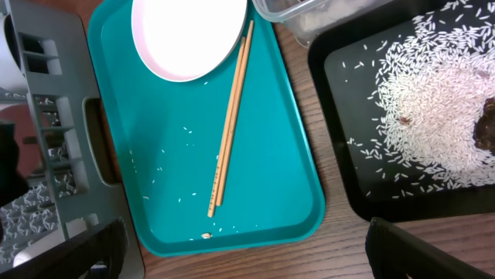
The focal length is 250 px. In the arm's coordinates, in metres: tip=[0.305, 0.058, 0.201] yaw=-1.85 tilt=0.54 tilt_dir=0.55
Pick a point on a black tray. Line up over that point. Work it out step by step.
Black tray: pixel (472, 201)
Spot straight below the gripper: (321, 156)
Gap right in the image: about 0.132 m
Gap up in the image: about -0.030 m
Image right, in the arm's axes = (cos(yaw), sin(yaw)) = (cos(-1.85), sin(-1.85)) = (-0.276, -0.961)
Image up, in the arm's axes = (-sin(yaw), cos(yaw)) = (0.961, -0.276)
Move = gap right * image right + gap up * image up = 0.132 * (-0.276, -0.961) + (-0.030) * (0.961, -0.276) = (-0.065, -0.119) m
Target = tip + move = (0.305, 0.058) + (-0.065, -0.119) = (0.240, -0.061) m
Distance to move = sqrt((-0.065)^2 + (-0.119)^2) = 0.136 m
Lined up before the move (within 0.02 m)? 0.136 >= 0.02, so no
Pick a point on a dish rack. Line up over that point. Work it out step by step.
Dish rack: pixel (69, 201)
Spot straight below the gripper: (321, 156)
Gap right in the image: about -0.335 m
Gap up in the image: about -0.075 m
Image right, in the arm's axes = (cos(yaw), sin(yaw)) = (cos(-1.85), sin(-1.85)) = (-0.276, -0.961)
Image up, in the arm's axes = (-sin(yaw), cos(yaw)) = (0.961, -0.276)
Move = gap right * image right + gap up * image up = -0.335 * (-0.276, -0.961) + (-0.075) * (0.961, -0.276) = (0.020, 0.343) m
Target = tip + move = (0.305, 0.058) + (0.020, 0.343) = (0.325, 0.401) m
Distance to move = sqrt(0.020^2 + 0.343^2) = 0.344 m
Lined up before the move (within 0.02 m)? 0.344 >= 0.02, so no
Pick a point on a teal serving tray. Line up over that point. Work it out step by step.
Teal serving tray: pixel (165, 115)
Spot straight below the gripper: (321, 156)
Gap right in the image: about -0.226 m
Gap up in the image: about 0.049 m
Image right, in the arm's axes = (cos(yaw), sin(yaw)) = (cos(-1.85), sin(-1.85)) = (-0.276, -0.961)
Image up, in the arm's axes = (-sin(yaw), cos(yaw)) = (0.961, -0.276)
Move = gap right * image right + gap up * image up = -0.226 * (-0.276, -0.961) + 0.049 * (0.961, -0.276) = (0.109, 0.204) m
Target = tip + move = (0.305, 0.058) + (0.109, 0.204) = (0.414, 0.262) m
Distance to move = sqrt(0.109^2 + 0.204^2) = 0.231 m
Lined up before the move (within 0.02 m)? 0.231 >= 0.02, so no
